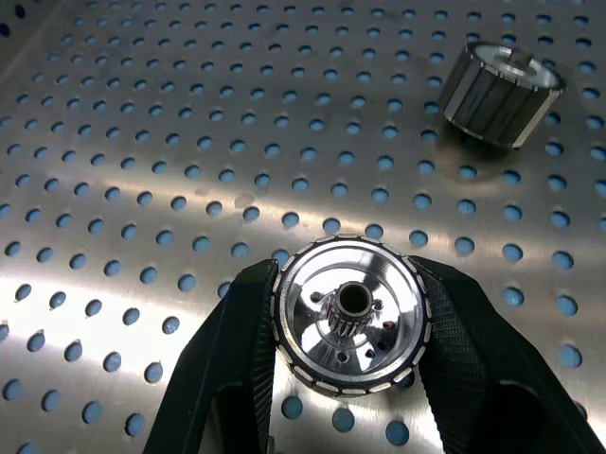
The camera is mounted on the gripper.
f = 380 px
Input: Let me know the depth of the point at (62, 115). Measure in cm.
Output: About 19.5cm.
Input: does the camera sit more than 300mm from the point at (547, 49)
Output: No.
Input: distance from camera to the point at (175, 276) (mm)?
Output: About 147mm.
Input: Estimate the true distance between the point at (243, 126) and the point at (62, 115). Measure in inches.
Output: About 3.9in.
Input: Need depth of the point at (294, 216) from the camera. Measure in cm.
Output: About 15.6cm.
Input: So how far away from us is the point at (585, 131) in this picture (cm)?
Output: About 16.0cm.
